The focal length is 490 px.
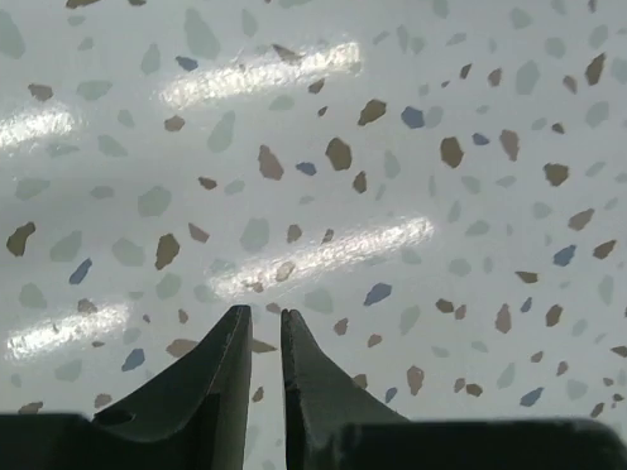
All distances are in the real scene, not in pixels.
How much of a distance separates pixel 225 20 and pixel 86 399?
0.22m

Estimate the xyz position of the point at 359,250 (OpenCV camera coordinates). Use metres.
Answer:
(0.027, 0.009, 0.296)

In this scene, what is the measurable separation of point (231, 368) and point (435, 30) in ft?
0.82

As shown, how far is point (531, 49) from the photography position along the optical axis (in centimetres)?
30.2

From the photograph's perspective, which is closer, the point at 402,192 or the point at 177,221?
the point at 177,221

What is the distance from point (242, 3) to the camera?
0.25 m

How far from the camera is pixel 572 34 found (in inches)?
12.09

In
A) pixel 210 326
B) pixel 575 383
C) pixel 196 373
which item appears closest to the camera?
pixel 196 373

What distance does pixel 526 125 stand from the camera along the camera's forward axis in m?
0.31

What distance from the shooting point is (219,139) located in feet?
0.86

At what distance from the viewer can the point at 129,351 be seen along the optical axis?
27.1cm

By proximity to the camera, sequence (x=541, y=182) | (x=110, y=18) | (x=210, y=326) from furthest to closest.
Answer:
(x=541, y=182)
(x=210, y=326)
(x=110, y=18)

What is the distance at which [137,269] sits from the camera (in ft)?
0.87

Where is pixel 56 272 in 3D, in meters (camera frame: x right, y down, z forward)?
(-0.136, 0.020, 0.253)

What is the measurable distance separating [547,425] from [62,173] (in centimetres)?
25.9

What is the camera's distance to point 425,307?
0.32m

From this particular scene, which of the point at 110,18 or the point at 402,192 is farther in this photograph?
the point at 402,192

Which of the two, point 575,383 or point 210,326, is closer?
point 210,326

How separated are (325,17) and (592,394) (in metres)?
0.32

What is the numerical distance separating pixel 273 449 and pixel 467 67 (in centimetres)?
26.0

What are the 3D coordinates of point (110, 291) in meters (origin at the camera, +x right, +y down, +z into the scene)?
(-0.110, 0.031, 0.262)

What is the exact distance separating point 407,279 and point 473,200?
0.211ft

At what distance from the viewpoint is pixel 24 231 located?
0.24m
